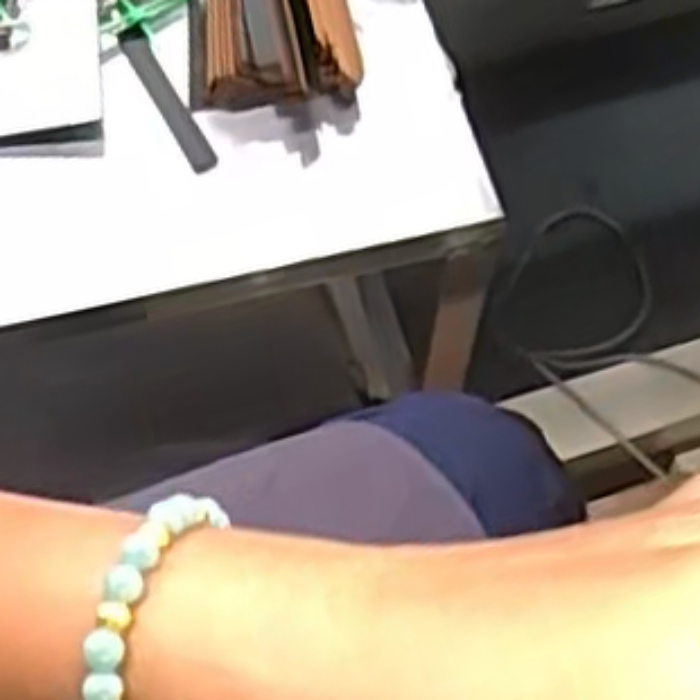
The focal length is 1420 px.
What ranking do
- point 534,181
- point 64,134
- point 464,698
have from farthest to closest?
point 534,181, point 64,134, point 464,698

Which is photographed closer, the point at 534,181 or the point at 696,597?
the point at 696,597

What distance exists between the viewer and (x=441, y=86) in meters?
0.81

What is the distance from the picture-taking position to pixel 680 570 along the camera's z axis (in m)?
0.26

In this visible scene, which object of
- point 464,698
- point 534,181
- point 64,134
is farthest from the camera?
point 534,181

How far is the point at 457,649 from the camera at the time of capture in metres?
0.26

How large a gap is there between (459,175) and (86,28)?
234 millimetres

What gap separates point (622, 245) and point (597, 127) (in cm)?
12.3

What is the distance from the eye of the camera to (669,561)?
0.865ft

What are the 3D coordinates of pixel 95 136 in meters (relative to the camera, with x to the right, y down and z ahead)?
(-0.141, -0.118, 0.781)

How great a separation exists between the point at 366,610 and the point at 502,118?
1.17 meters

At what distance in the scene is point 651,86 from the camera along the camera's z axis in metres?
1.40

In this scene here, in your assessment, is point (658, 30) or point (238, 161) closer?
point (238, 161)

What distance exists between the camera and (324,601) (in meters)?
0.27

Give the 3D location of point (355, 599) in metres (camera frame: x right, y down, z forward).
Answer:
(0.001, 0.046, 0.265)

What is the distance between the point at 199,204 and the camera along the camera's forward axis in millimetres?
788

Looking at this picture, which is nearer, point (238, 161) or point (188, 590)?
point (188, 590)

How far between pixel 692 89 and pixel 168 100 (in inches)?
29.29

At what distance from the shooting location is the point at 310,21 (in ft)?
2.62

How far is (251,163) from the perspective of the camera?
79.5 centimetres

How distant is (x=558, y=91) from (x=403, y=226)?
0.69 meters

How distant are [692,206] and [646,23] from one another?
0.19 metres

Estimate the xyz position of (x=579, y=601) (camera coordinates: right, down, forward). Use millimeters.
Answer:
(41, 45, 259)
